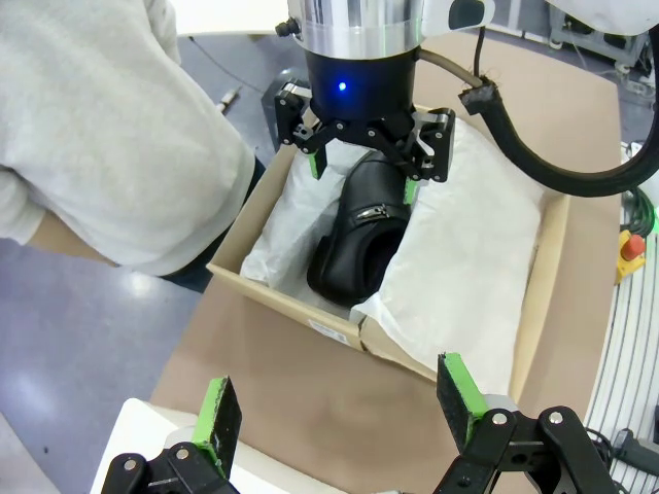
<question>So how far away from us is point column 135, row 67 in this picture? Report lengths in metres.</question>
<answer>0.437 m</answer>
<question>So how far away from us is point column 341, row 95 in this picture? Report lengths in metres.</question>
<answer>0.230 m</answer>
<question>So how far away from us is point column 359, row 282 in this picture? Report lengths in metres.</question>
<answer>0.461 m</answer>
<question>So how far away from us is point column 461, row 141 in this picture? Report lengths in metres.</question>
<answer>0.466 m</answer>
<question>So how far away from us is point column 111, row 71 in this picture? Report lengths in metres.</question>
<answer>0.407 m</answer>
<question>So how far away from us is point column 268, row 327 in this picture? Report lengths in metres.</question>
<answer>0.533 m</answer>
